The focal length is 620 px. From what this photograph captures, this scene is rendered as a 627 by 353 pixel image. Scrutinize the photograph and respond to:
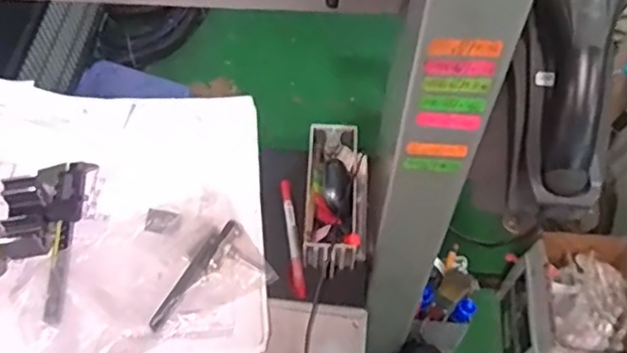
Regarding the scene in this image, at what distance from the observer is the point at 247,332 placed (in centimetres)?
58.9

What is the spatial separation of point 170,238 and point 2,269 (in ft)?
0.558

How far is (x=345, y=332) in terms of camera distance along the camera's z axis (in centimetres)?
60.1

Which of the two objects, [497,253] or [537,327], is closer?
[537,327]

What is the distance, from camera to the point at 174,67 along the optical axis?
7.450 ft

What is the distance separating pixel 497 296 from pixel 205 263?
1.257 m

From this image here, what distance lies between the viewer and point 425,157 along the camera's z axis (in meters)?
0.484

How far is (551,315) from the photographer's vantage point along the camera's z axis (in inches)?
53.11

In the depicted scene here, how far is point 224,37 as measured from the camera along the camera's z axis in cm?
227.3

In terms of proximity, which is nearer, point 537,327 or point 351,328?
point 351,328

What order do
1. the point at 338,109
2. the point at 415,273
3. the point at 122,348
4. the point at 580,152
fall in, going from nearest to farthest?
the point at 580,152, the point at 122,348, the point at 415,273, the point at 338,109

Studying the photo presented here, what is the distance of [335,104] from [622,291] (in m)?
1.240

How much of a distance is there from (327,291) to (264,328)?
0.260 ft

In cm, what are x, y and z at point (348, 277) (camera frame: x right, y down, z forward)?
(3.6, 10.4, 63.9)

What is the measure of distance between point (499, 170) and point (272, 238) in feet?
0.791

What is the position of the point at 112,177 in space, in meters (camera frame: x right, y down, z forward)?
(-0.220, 0.001, 0.671)

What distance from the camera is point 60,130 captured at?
70.9 centimetres

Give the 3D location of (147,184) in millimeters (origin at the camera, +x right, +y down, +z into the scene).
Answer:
(-181, 8, 669)

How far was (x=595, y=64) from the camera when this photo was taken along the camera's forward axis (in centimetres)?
44.9

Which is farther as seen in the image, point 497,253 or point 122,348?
point 497,253

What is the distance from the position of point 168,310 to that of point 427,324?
1.151 feet

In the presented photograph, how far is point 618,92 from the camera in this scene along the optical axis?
1.580 metres

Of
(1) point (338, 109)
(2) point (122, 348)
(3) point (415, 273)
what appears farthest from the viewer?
(1) point (338, 109)
